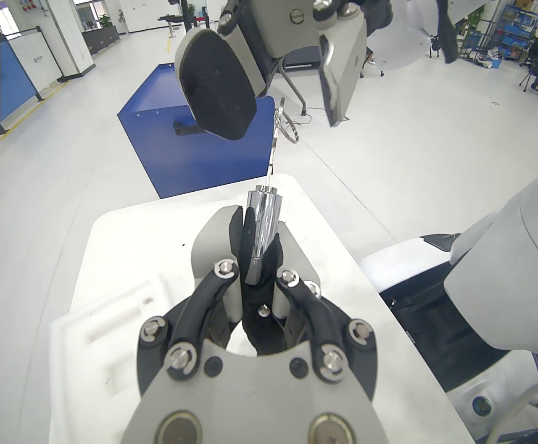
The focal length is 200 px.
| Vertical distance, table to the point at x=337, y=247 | 0.0 cm |
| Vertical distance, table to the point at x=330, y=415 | 31.4 cm |
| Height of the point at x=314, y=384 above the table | 31.3 cm |
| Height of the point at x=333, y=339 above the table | 31.0 cm |
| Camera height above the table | 38.4 cm |
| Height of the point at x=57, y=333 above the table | 3.3 cm |
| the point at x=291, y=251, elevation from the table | 30.1 cm |
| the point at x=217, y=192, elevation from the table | 0.0 cm |
